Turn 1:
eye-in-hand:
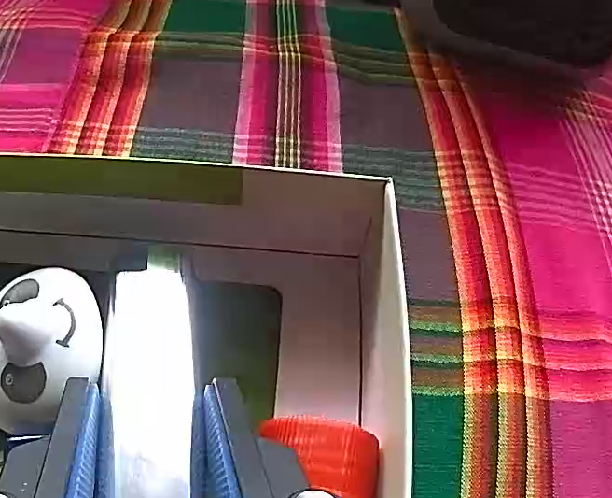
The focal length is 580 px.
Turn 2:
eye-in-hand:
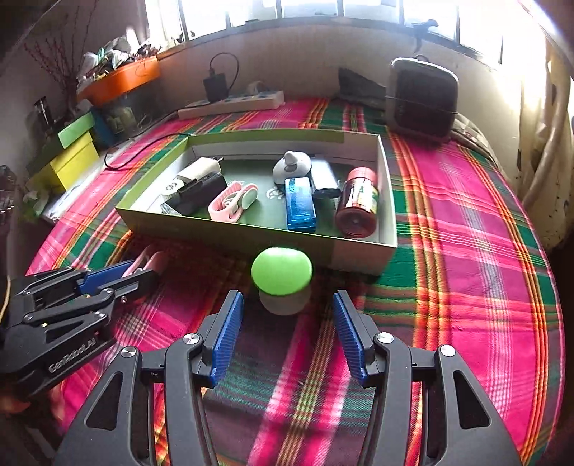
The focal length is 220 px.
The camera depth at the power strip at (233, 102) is 396 mm.
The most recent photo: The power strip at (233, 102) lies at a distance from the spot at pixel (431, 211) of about 427 mm.
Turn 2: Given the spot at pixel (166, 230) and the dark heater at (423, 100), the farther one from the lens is the dark heater at (423, 100).
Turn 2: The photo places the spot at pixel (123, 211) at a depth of 165 mm.
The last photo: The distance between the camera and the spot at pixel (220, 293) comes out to 146 mm.
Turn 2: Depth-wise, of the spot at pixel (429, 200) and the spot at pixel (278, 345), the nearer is the spot at pixel (278, 345).
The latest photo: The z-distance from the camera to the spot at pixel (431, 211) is 178 mm.
